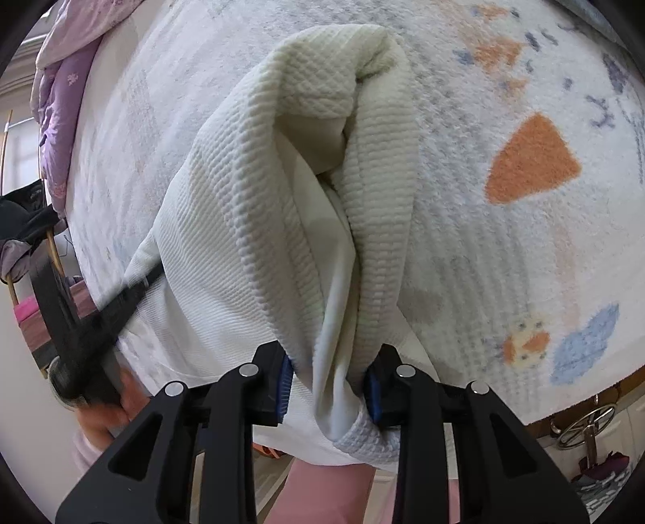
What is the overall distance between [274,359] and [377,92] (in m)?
0.102

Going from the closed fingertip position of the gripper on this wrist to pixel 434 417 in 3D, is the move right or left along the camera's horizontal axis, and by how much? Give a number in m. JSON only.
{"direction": "right", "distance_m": 0.032}

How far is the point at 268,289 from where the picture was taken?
77mm

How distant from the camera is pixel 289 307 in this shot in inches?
3.26

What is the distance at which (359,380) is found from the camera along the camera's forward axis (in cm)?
9.3

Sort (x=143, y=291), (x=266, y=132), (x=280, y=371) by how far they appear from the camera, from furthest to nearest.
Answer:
(x=143, y=291) > (x=280, y=371) > (x=266, y=132)

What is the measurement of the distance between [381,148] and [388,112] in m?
0.012

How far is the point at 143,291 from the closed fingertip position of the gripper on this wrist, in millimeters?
165

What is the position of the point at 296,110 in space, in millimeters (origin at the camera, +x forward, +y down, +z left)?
(62, -45, 7)

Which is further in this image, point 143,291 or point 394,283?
point 143,291

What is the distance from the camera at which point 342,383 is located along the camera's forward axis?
84 millimetres

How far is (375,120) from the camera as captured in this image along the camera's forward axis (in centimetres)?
6.3

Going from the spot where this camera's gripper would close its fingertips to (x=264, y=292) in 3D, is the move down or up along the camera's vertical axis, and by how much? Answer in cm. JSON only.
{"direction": "up", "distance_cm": 2.8}

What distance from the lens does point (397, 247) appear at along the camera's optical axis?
7.4cm

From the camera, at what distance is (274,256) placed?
0.074 m

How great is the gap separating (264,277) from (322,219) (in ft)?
0.083

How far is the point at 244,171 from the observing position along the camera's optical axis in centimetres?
6.4

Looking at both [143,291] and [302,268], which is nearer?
[302,268]

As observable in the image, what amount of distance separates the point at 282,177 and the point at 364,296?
0.151ft

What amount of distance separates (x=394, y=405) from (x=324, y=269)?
2.03 inches

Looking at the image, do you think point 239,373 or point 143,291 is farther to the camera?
point 143,291

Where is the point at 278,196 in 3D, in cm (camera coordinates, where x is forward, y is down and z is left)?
(7.0, -2.0, 1.3)

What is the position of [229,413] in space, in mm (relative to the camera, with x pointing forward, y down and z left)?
(61, 44, 27)

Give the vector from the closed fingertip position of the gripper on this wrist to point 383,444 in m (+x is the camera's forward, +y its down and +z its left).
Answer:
(-0.052, 0.034, -0.023)

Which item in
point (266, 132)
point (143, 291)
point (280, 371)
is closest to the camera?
point (266, 132)

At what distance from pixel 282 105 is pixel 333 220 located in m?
0.038

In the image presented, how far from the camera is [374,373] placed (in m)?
0.086
